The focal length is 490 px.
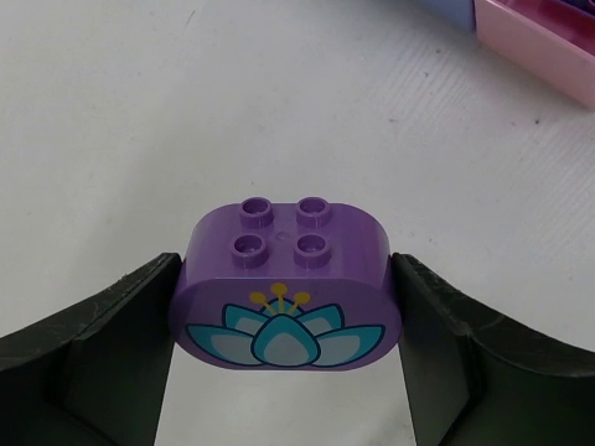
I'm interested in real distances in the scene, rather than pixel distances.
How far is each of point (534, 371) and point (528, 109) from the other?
0.717 ft

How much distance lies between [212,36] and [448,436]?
0.901 feet

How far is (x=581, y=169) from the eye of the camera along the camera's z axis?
0.774 feet

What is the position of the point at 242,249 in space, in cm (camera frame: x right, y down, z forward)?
(-1.4, 0.7, 12.7)

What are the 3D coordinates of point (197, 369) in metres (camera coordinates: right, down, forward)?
(-0.067, 0.098, 0.327)

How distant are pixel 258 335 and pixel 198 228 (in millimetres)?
35

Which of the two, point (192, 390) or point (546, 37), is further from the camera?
point (192, 390)

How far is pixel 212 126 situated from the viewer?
30.7cm

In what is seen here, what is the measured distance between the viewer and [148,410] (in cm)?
11.8

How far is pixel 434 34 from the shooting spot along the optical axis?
25.4cm

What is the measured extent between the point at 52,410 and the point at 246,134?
9.41 inches

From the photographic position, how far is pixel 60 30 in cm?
34.4

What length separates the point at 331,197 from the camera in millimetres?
283

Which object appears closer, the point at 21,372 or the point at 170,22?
the point at 21,372

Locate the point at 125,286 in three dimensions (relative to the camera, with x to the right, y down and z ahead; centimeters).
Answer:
(-4.1, 1.5, 11.6)

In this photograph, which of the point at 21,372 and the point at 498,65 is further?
the point at 498,65

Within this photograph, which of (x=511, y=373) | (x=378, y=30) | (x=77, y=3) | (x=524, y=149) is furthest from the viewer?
(x=77, y=3)

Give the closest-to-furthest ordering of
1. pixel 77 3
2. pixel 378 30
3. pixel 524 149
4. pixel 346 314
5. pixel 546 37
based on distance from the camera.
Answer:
1. pixel 346 314
2. pixel 546 37
3. pixel 524 149
4. pixel 378 30
5. pixel 77 3

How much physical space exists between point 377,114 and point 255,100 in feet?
0.248

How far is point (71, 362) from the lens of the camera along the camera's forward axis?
0.263 ft

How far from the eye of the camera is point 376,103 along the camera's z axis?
0.882 feet

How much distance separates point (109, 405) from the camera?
3.75 inches

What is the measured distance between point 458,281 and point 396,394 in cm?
7.5
